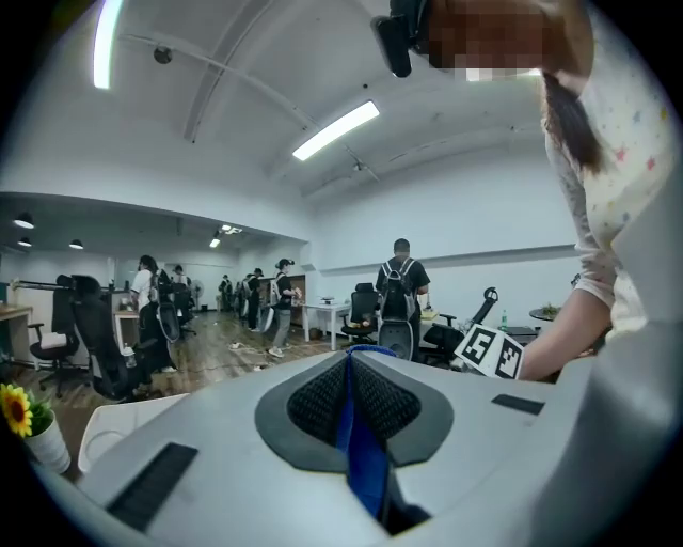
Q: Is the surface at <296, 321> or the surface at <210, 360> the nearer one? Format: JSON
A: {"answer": "surface at <210, 360>"}
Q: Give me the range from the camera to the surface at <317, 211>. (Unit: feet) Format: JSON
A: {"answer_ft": 11.4}
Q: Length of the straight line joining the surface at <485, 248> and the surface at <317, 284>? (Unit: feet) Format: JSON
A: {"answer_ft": 9.9}
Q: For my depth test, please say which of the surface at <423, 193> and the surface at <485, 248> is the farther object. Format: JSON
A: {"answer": "surface at <423, 193>"}
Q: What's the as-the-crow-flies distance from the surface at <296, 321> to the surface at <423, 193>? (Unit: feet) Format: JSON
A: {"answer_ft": 12.1}
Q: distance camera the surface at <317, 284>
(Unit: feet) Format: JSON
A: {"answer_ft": 11.3}
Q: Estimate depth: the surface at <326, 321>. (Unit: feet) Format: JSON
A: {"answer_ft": 10.4}
